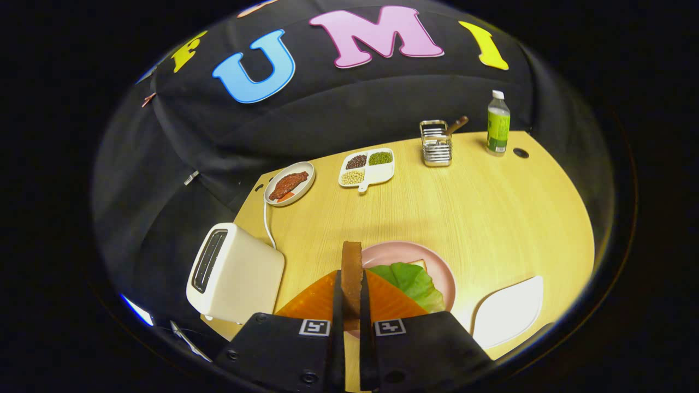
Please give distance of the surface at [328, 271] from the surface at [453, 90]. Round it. 0.69 metres
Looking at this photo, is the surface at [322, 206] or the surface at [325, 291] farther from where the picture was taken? the surface at [322, 206]
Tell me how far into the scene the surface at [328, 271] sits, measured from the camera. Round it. 0.33 metres
